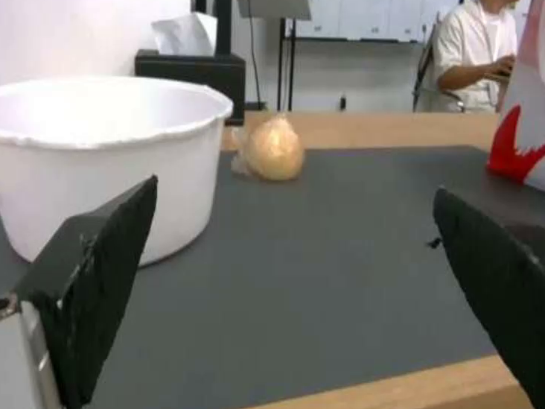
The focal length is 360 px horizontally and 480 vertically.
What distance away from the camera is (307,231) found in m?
0.383

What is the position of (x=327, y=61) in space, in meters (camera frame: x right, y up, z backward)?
(0.466, 0.921, -3.092)

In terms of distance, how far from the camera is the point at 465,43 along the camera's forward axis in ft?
6.572

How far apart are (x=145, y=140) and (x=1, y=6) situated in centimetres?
61.9

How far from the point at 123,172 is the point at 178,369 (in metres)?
0.118

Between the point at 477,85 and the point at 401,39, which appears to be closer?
the point at 477,85

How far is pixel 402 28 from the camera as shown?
301.6cm

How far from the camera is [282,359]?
242 mm

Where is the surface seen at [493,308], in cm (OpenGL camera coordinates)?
(6.1, -2.2, -10.0)

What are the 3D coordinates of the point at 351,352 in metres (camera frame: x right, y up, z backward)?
(0.055, -0.077, -0.252)

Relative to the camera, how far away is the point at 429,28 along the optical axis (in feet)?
10.096

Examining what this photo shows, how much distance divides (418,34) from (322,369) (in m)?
3.295

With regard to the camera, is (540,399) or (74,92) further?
(74,92)

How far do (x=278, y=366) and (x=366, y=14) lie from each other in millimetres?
3018

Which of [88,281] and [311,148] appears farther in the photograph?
[311,148]

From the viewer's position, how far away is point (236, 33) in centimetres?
276.6

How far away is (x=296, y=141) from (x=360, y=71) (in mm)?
2938

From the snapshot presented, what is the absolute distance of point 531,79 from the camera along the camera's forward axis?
1.603 ft

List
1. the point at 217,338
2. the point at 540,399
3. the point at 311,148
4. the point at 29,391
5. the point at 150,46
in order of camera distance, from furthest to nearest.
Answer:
the point at 150,46 → the point at 311,148 → the point at 217,338 → the point at 540,399 → the point at 29,391

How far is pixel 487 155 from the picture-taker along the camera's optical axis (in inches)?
25.77

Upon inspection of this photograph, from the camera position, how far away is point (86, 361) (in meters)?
0.087

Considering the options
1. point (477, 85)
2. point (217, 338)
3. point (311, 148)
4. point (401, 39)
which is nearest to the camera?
point (217, 338)

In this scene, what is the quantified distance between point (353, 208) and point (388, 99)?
10.393 feet
